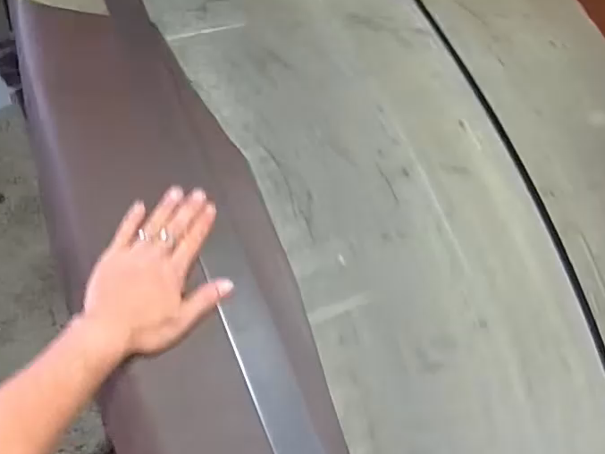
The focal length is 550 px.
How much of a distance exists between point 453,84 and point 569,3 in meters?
0.474

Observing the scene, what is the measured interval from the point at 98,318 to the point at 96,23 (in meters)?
0.408

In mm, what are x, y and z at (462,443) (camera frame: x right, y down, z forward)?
(179, 227, 547)

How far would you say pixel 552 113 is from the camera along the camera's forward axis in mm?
812

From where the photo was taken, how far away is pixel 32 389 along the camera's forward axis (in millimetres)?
368

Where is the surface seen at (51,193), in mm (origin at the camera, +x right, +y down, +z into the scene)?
(-290, -48, 597)

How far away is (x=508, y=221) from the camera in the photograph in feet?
2.254

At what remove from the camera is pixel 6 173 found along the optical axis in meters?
1.421

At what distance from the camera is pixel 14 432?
31.8 cm

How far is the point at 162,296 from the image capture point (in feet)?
1.601

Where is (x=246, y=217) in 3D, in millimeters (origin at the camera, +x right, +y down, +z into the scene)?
(-60, -10, 587)

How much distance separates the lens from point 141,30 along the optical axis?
2.141 ft

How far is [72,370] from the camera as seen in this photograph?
0.397m

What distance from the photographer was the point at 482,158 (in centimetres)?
71.6
